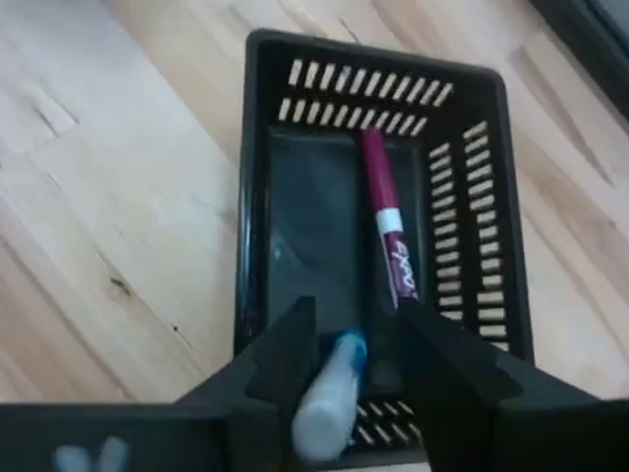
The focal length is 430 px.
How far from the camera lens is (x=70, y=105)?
193mm

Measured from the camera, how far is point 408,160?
0.224m

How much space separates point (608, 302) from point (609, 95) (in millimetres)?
137

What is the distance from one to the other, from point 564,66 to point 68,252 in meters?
0.305

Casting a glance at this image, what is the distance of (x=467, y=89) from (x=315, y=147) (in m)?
0.075

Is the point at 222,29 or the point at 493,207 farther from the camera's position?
the point at 222,29

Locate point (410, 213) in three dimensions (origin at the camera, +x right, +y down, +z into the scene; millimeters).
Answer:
(49, -12, 218)

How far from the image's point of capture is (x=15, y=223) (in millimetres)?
177

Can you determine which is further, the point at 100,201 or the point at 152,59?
the point at 152,59

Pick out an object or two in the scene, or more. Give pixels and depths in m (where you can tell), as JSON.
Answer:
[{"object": "dark red marker", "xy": [383, 223], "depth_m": 0.191}, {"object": "blue-and-white marker", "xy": [334, 387]}]

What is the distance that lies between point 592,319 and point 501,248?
4.19 inches

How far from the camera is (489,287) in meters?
0.179

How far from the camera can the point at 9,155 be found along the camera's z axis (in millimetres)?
183

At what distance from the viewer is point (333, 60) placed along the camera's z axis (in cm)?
17.1

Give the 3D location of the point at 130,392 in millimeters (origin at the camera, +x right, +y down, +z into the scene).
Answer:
(-75, 64, 173)

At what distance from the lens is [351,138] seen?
21.6cm

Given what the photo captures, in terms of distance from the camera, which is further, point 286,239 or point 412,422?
point 286,239

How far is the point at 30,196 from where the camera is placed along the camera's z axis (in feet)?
0.593
